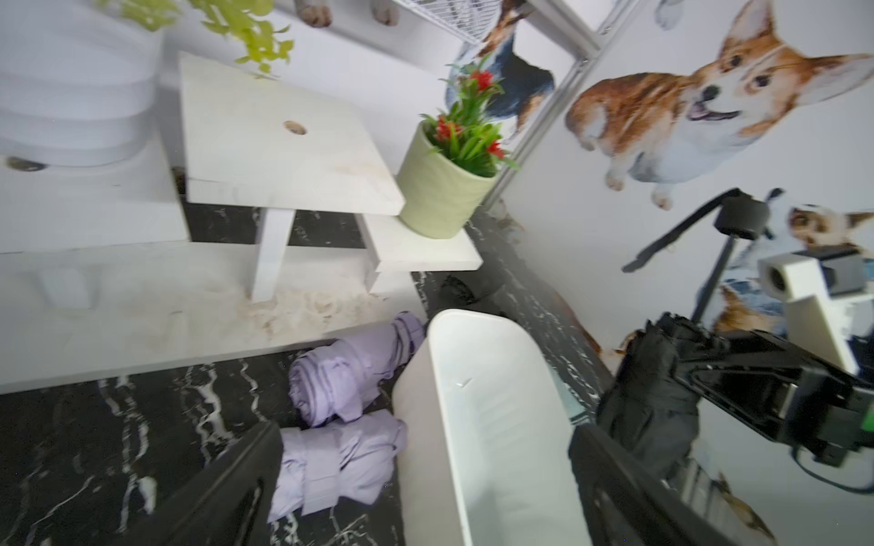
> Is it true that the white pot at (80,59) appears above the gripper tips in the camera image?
Yes
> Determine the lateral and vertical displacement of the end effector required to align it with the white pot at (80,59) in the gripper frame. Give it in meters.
0.189 meters left, 0.107 meters up
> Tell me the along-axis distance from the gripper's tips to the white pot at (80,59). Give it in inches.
Roughly 5.2 inches
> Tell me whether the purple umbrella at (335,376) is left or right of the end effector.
Left
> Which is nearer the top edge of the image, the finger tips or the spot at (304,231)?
The spot at (304,231)
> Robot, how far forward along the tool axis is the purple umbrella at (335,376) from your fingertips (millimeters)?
Roughly 174 millimeters
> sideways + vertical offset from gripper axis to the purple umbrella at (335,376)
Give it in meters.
0.096 meters left, 0.153 meters down
